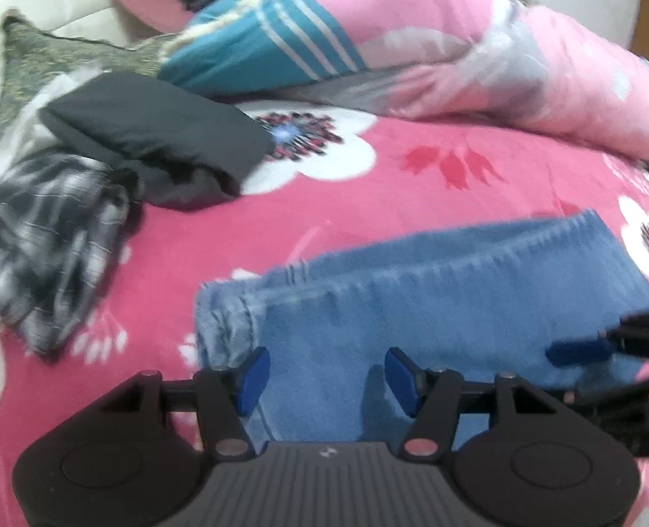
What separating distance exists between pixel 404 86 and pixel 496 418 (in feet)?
1.439

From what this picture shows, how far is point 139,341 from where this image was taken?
19.8 cm

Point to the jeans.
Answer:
[431, 295]

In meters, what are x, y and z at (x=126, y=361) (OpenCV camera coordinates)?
(-0.139, 0.067, 0.187)

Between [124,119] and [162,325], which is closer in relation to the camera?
[162,325]

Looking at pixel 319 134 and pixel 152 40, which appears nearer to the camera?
pixel 319 134

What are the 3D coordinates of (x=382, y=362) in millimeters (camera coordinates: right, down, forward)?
(33, 56, 175)

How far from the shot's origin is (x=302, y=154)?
354 mm

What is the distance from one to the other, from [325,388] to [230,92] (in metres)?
0.426

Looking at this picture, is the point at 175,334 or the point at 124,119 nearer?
the point at 175,334

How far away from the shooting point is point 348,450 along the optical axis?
5.9cm

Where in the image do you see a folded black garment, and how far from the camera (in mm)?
(153, 131), 292 mm

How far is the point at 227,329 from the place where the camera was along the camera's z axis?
0.543 ft

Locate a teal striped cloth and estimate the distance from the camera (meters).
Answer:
(260, 49), 0.338 meters

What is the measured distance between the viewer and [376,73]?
1.277 feet

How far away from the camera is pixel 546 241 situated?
0.893ft

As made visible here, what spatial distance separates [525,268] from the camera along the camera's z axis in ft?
0.819

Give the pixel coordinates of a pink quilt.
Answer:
[517, 71]

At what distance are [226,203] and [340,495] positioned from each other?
0.283m

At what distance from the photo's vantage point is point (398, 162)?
353 mm

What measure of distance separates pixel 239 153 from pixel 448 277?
0.742ft

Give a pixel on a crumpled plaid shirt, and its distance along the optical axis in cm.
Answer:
(53, 243), 18.4 cm
